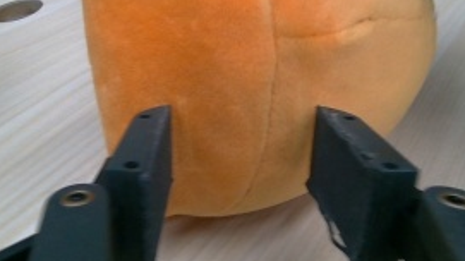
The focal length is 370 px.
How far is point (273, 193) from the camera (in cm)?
12.2
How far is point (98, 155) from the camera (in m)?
0.186
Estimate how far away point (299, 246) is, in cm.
14.1
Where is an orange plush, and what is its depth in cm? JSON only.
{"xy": [258, 11], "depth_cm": 11.1}
